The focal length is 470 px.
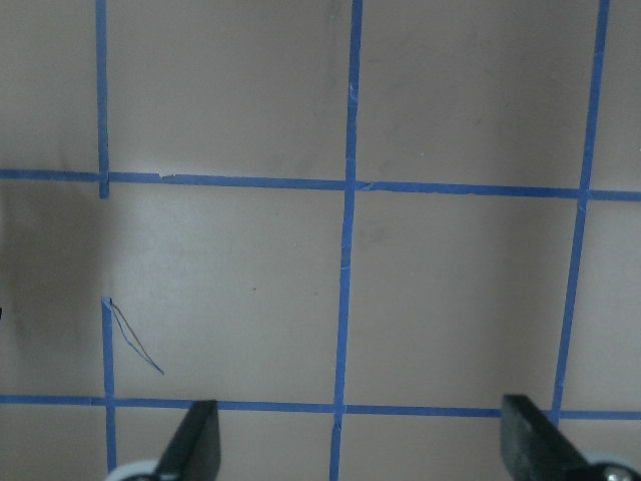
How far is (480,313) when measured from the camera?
492mm

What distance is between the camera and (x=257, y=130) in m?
0.460

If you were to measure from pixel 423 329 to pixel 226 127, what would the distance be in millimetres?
289

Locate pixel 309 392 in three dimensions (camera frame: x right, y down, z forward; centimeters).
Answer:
(-1.4, 16.4, 50.3)

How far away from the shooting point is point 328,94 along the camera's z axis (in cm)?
45.6

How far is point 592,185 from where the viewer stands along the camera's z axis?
47.3 cm

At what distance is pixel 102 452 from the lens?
511mm

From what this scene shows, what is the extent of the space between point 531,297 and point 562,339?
0.060 m

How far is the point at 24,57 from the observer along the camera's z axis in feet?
1.464

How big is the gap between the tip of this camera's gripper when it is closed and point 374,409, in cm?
37.2

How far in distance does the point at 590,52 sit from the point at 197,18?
38.2 centimetres

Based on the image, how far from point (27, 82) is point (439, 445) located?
567mm

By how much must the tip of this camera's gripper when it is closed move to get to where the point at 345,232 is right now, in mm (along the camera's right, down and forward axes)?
(11, -65, 317)

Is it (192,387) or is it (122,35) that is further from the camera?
(192,387)

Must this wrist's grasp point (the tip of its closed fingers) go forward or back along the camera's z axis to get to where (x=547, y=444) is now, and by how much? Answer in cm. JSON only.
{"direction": "back", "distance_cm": 4.5}

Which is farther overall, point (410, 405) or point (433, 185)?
point (410, 405)

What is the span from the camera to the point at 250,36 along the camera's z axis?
446mm

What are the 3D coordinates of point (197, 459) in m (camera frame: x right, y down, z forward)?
(-0.032, 0.057, 0.121)

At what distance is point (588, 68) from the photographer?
1.493 feet

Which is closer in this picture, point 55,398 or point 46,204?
point 46,204

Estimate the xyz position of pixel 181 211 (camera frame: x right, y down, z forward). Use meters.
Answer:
(-0.142, -0.029, 0.472)

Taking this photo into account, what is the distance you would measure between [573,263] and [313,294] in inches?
10.73

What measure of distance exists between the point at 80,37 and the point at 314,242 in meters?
0.299

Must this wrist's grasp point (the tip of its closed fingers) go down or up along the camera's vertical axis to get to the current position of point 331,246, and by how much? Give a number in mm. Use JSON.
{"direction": "up", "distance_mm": 52}

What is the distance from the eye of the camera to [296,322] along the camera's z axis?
1.611 ft
